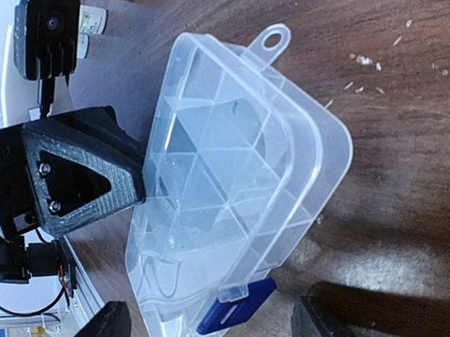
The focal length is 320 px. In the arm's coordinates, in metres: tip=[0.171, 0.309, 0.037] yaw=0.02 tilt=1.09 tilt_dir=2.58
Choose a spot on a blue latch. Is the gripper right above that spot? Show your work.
Blue latch: pixel (233, 306)
Spot straight below the gripper: (214, 315)
Offset right in the image ~ 0.003 m
Offset up in the image ~ 0.004 m
Image right, in the arm's axes = (cos(yaw), sin(yaw)) = (cos(0.02), sin(0.02)) = (1.000, 0.020)
Image up, in the arm's axes = (-sin(yaw), cos(yaw)) = (-0.020, 1.000)
Move = offset right * image right + offset up * image up = 0.003 * (1.000, 0.020) + 0.004 * (-0.020, 1.000) = (0.003, 0.004) m
Goal = tip + move = (0.171, 0.309) + (0.003, 0.004) = (0.174, 0.313) m
Length of the move = sqrt(0.003**2 + 0.004**2) = 0.005 m
Lined up (within 0.02 m)? 0.005 < 0.02, so yes
